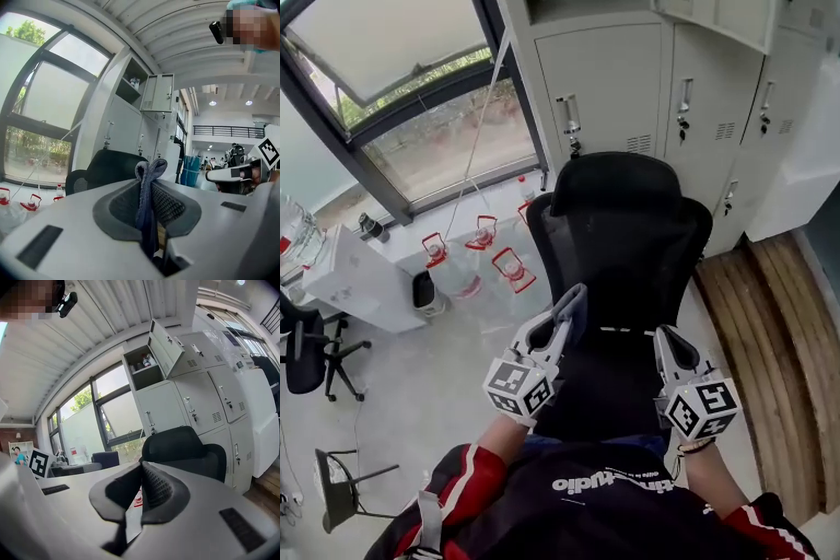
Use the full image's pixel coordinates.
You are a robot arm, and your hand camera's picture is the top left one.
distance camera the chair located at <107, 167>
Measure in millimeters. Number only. 385
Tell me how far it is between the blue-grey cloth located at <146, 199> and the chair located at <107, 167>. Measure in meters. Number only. 0.345
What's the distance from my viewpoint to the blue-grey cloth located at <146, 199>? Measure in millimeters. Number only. 88
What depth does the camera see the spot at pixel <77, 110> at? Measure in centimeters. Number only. 94.9
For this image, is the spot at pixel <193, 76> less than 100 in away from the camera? Yes
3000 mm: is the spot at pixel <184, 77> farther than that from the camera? No
